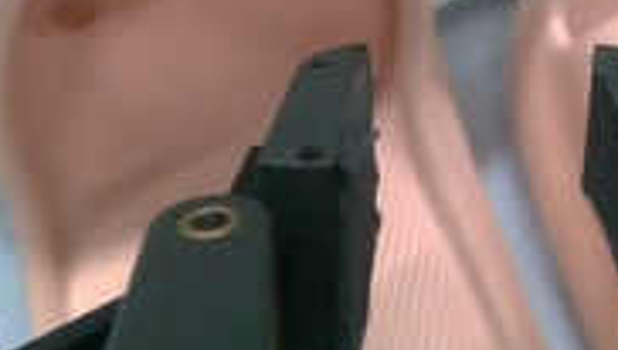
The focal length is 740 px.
### what's the real distance the point at (x=117, y=79) to the point at (x=415, y=181)
Measure in centimeters. Tell me briefly.
~7.5 cm

### please estimate depth for the point at (x=449, y=171)
Measure in centimeters. Tell me briefly.
Depth: 17.7 cm.

### Tell me the distance from the viewpoint to the point at (x=117, y=79). Measure in centimeters. Tell me briefly.
It's about 18.3 cm away.

